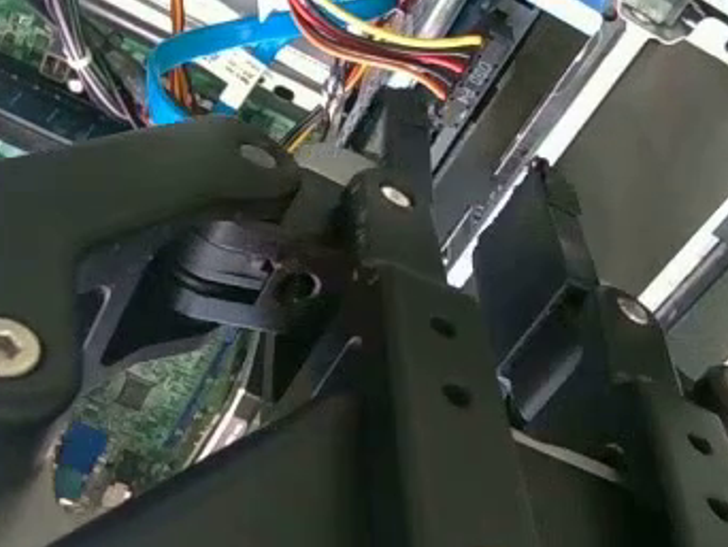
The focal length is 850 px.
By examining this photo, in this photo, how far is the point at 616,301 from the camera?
12.2 cm

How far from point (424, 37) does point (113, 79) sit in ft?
0.45

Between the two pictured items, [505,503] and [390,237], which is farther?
[390,237]

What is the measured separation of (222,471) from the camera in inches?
2.83

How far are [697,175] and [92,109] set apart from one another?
0.785 feet

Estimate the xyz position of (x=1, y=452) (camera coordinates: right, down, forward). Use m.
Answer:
(-0.027, 0.013, 0.065)

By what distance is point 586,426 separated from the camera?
0.11 metres

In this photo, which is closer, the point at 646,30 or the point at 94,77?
the point at 646,30

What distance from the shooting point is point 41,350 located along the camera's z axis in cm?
7.0

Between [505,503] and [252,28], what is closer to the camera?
[505,503]

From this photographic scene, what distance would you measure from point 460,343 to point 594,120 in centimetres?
27.9

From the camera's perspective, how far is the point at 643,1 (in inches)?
7.17

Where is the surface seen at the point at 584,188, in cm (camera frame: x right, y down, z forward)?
(8.6, -3.3, 32.4)

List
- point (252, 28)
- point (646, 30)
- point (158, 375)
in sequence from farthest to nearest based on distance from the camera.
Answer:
1. point (158, 375)
2. point (252, 28)
3. point (646, 30)

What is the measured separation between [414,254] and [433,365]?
0.02 metres

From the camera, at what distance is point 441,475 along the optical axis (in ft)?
0.23

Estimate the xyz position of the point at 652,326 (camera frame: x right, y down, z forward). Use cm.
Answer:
(4.2, 0.8, 12.1)

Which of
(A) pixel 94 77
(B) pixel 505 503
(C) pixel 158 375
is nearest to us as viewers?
(B) pixel 505 503

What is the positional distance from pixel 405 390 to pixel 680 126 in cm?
21.6

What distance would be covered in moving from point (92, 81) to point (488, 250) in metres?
0.18

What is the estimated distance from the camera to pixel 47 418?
0.218 ft

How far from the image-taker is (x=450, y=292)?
0.317 feet

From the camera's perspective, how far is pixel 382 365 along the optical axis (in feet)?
0.28
